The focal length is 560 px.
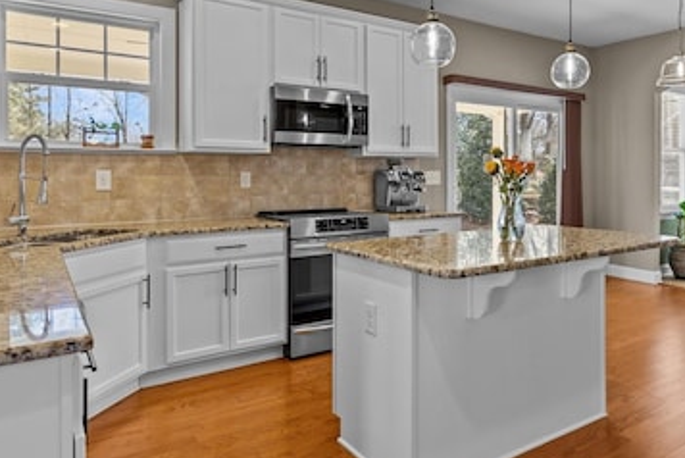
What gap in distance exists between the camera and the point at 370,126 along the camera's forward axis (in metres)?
4.35

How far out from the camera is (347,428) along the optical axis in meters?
2.58

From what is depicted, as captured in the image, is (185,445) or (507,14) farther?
(507,14)

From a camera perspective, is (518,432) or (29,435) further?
(518,432)

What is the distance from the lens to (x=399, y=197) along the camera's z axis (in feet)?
15.0

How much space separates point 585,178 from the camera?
6.31 meters

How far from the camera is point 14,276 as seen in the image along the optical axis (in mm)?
1922

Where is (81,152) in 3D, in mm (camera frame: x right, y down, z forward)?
(-1557, -478, 3664)

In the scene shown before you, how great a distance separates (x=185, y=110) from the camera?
3.76m

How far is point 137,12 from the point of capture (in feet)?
12.2

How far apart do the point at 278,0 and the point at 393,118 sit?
124cm

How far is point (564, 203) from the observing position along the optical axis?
6.08 metres

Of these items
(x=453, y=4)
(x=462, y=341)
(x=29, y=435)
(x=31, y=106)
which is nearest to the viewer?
(x=29, y=435)

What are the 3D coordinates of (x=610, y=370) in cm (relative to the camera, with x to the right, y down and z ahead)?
(165, 86, 332)

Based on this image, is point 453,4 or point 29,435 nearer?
point 29,435

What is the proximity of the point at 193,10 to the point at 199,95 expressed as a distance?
0.53 m

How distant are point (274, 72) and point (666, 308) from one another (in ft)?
12.6

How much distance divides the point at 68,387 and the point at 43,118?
2882 millimetres

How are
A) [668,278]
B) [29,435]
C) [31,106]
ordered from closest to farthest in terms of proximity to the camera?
[29,435]
[31,106]
[668,278]

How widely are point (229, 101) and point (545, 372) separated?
2.58m

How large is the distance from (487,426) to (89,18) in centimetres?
331

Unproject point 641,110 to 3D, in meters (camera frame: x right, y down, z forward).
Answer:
(3.27, -1.29, 5.69)

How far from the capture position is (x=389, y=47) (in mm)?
4362
